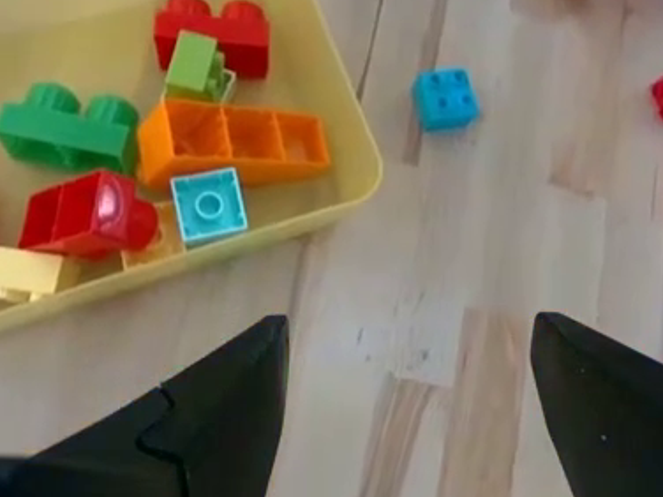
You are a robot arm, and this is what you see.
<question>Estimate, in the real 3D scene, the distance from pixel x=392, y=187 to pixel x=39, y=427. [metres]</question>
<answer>I get 0.232 metres.</answer>
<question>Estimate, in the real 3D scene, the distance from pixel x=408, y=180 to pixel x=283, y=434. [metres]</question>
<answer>I get 0.167 metres.</answer>
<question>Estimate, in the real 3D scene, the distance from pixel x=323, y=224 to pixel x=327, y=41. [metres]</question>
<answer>I get 0.102 metres.</answer>
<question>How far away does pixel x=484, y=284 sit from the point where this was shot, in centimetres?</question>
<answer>Depth: 34.8 centimetres.</answer>
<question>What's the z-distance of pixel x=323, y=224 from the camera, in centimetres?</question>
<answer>Close to 33.4 centimetres.</answer>
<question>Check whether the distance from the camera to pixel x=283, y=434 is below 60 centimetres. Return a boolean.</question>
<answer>true</answer>
